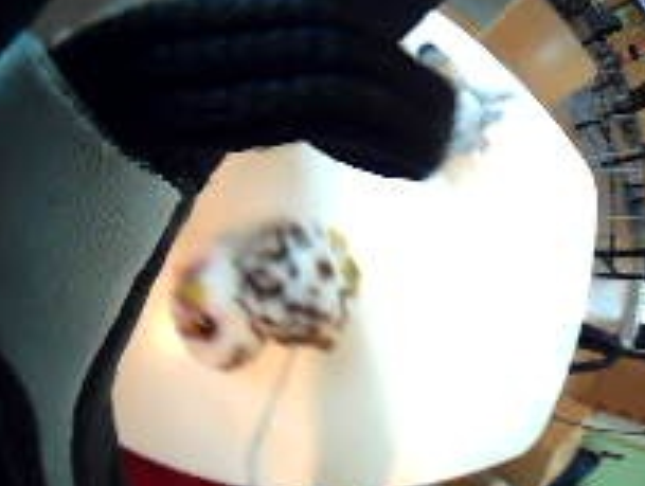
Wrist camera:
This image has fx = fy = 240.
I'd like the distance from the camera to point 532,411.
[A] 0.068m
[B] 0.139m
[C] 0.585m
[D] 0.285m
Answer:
D
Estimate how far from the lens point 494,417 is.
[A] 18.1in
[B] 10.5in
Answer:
B
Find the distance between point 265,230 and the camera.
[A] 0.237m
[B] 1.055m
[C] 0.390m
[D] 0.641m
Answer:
A
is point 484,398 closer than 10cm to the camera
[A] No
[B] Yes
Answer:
A
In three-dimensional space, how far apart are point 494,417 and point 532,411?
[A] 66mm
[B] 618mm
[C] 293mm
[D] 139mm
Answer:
D
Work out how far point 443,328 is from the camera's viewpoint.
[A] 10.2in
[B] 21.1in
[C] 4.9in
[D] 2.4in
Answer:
A
